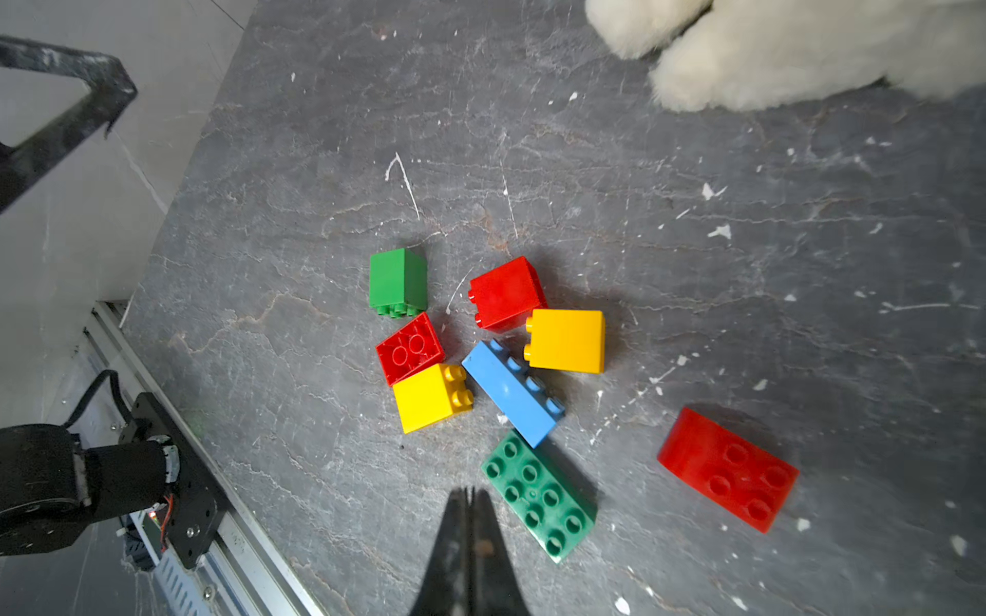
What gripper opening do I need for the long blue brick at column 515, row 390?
Roughly 1 inch
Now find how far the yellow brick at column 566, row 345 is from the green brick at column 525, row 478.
Roughly 3 inches
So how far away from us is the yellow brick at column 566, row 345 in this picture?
Roughly 8 inches
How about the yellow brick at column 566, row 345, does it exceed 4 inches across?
No
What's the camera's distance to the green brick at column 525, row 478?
Roughly 8 inches
